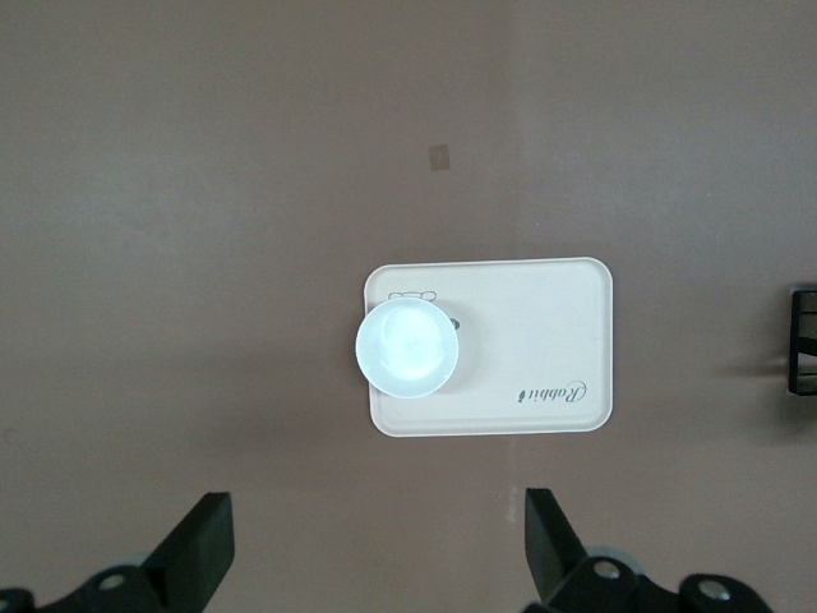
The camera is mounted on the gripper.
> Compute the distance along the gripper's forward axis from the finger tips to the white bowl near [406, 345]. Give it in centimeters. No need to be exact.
45 centimeters
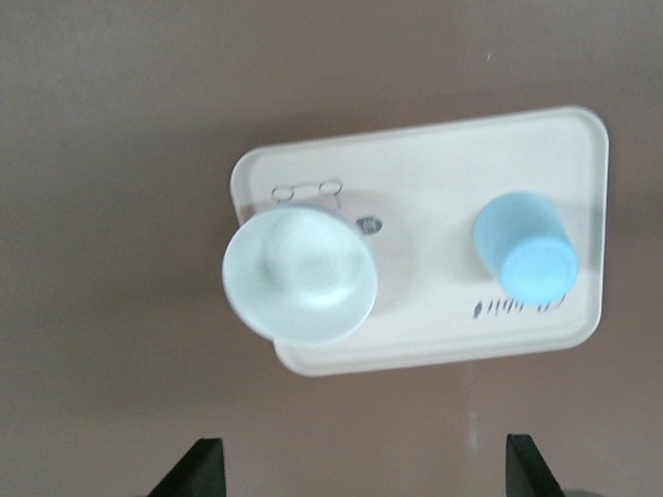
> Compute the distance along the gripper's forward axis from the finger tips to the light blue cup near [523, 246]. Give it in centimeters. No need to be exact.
17 centimeters
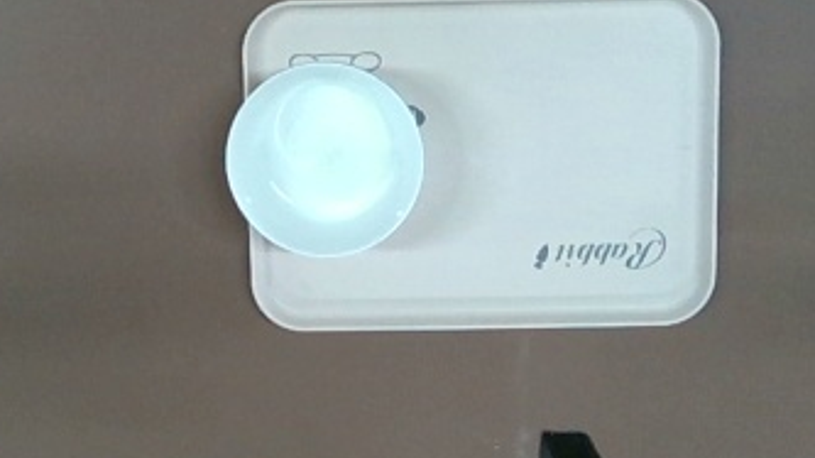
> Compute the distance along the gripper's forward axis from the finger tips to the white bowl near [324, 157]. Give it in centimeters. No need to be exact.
45 centimeters
